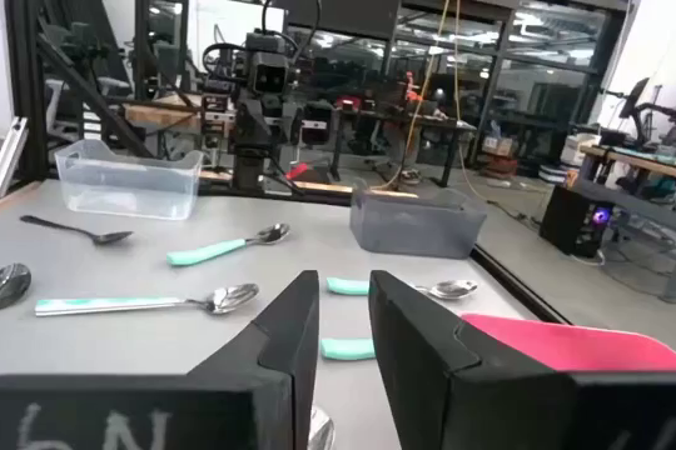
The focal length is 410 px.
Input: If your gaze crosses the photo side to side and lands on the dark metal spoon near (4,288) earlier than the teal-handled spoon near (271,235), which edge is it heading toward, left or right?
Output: right
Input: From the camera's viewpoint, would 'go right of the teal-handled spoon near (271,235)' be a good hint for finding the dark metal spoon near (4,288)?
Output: no
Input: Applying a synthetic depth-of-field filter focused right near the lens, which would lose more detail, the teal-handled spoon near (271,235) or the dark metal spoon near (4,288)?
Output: the teal-handled spoon
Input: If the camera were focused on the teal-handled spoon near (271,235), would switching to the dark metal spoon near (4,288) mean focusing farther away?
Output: no
